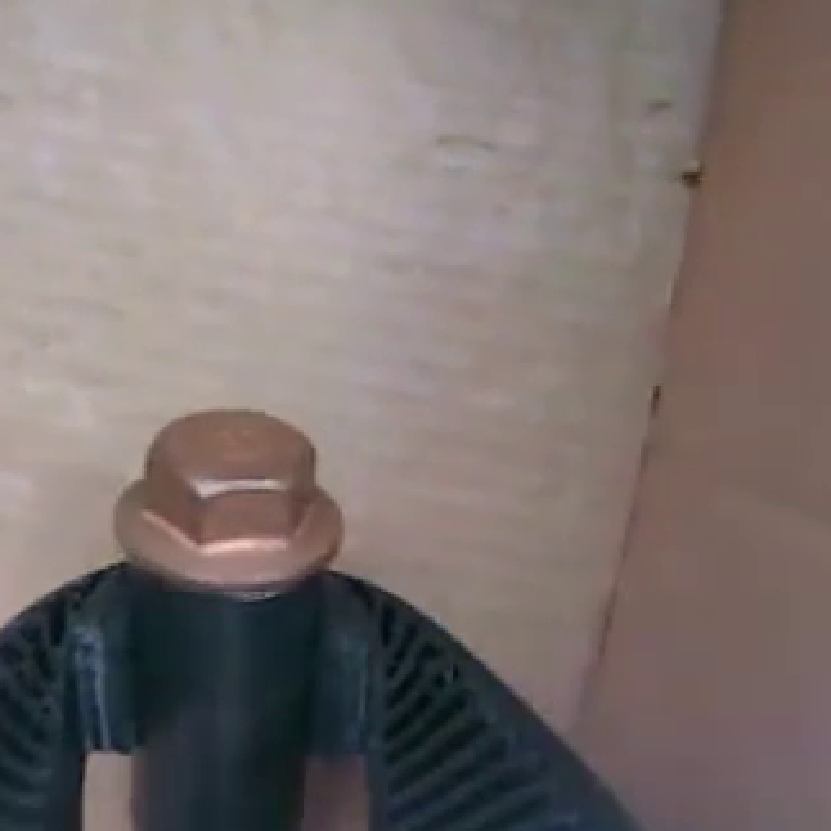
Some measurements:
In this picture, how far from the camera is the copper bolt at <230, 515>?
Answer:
107 mm
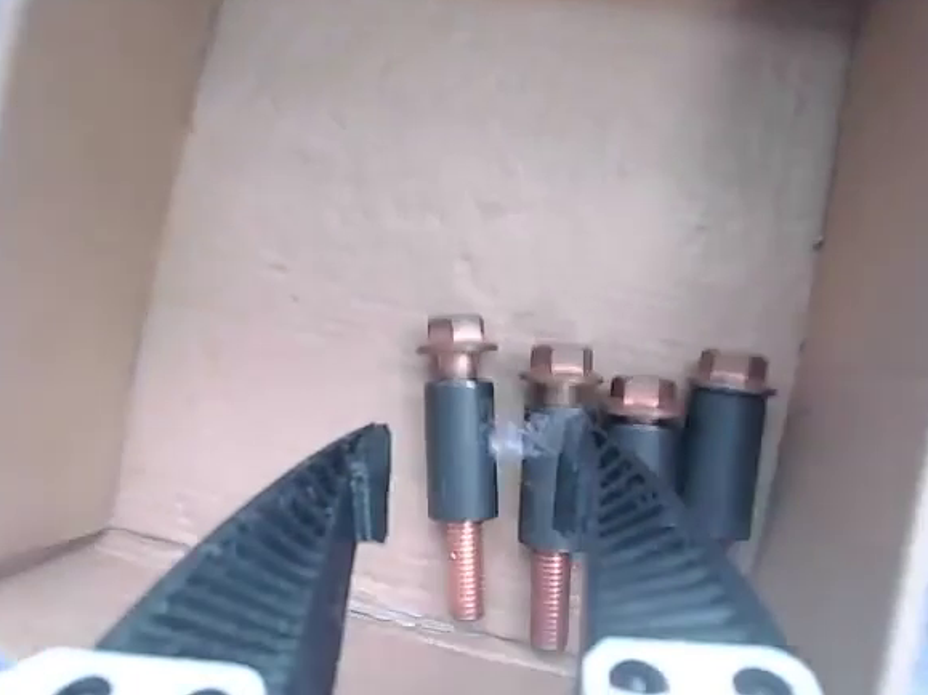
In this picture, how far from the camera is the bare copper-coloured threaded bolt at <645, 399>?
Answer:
180 mm
